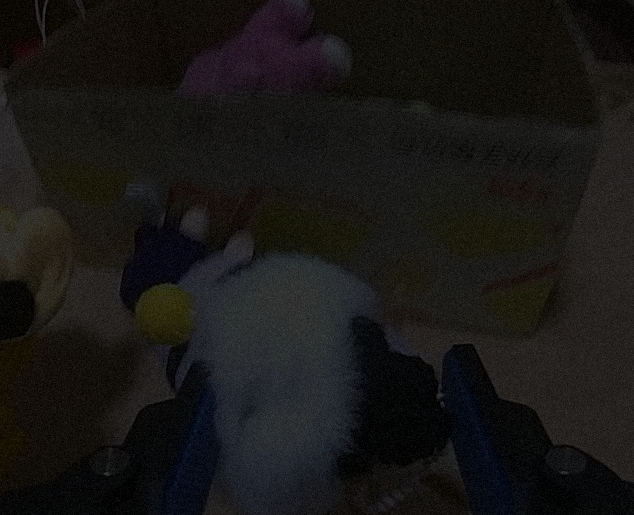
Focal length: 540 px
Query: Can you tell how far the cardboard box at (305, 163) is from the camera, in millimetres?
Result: about 190mm
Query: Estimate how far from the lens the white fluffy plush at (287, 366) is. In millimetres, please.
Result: about 102mm
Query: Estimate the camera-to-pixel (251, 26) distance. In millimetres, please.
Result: about 276mm
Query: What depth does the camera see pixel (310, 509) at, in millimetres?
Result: about 102mm
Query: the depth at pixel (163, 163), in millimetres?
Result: about 206mm
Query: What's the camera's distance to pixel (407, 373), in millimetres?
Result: about 114mm
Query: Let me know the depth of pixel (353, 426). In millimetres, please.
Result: about 100mm
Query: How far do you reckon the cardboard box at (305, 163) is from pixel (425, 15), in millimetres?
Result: about 145mm
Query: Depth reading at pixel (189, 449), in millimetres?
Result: about 85mm
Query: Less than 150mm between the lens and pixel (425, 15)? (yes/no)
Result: no
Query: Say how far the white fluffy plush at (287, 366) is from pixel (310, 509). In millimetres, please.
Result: about 31mm
